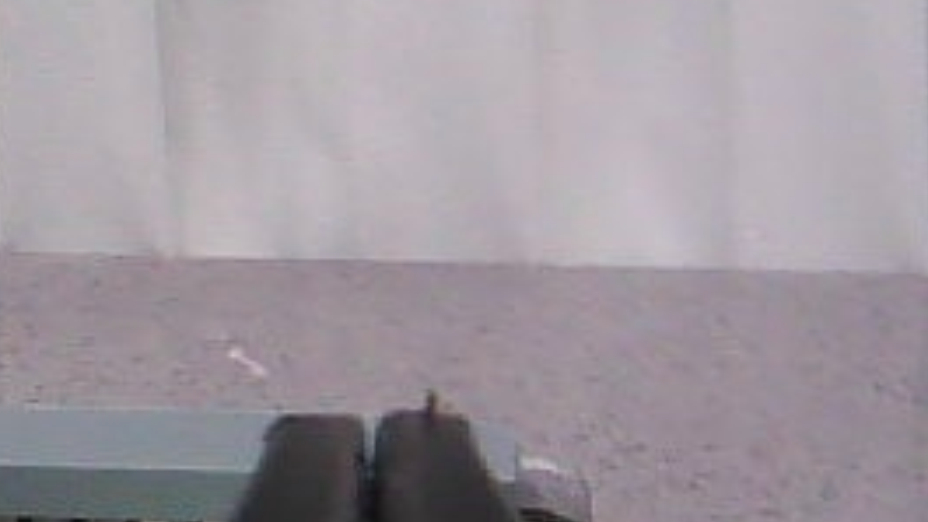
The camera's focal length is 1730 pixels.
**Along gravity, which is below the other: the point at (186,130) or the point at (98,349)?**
the point at (98,349)

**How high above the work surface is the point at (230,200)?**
about 2.0 centimeters

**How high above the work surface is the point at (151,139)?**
about 4.6 centimeters

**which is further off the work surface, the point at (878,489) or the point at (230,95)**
the point at (230,95)

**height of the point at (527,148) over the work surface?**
about 4.4 centimeters

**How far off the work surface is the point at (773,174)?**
about 3.6 centimeters

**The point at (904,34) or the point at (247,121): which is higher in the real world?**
the point at (904,34)

